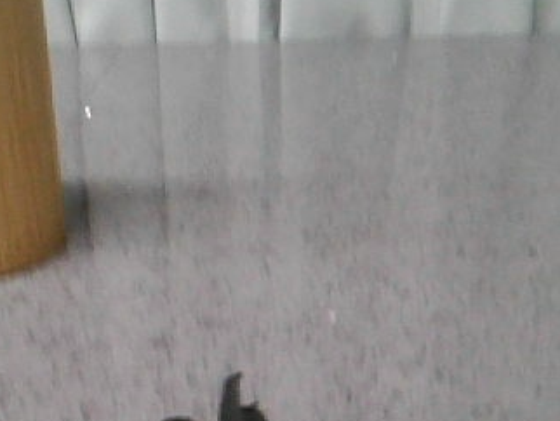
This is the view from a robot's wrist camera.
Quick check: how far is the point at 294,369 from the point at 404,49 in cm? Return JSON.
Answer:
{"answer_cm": 48.0}
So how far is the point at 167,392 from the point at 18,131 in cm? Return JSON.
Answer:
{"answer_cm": 12.9}
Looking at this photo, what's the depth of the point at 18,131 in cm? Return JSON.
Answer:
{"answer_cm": 33.9}
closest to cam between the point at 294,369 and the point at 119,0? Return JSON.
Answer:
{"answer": "point at 294,369"}
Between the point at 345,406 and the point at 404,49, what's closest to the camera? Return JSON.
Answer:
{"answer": "point at 345,406"}
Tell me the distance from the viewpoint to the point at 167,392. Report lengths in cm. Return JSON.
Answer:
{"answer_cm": 28.1}
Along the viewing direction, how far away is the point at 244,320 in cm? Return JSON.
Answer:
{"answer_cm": 32.4}
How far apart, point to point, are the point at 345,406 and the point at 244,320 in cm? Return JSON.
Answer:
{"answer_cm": 6.3}
